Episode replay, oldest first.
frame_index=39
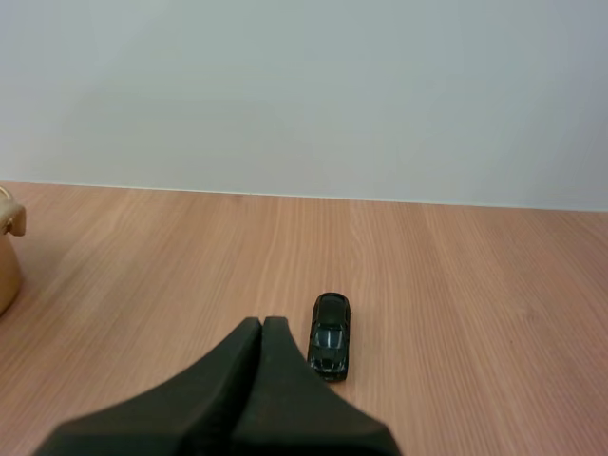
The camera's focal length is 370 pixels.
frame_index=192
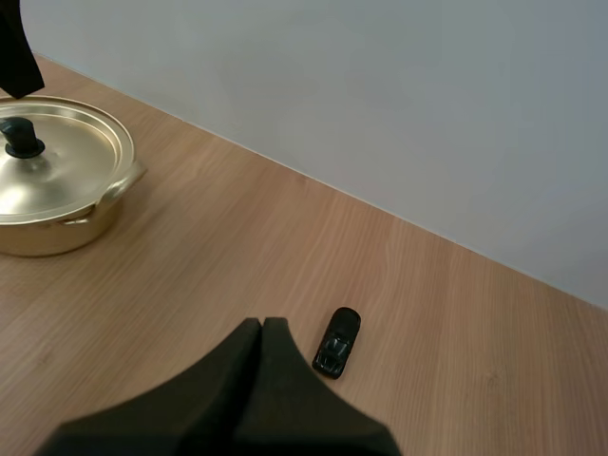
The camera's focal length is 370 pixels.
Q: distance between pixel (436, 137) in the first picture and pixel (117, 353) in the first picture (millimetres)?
344mm
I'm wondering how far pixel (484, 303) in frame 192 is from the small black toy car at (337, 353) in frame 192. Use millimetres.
203mm
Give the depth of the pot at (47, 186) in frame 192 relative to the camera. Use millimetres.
294mm
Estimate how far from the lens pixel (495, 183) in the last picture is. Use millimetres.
396mm
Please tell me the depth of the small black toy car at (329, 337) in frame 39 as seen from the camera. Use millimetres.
247mm
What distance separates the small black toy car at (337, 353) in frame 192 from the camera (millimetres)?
322mm
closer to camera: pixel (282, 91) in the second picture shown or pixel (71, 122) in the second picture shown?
pixel (71, 122) in the second picture shown
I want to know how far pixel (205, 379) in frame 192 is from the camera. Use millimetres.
72mm
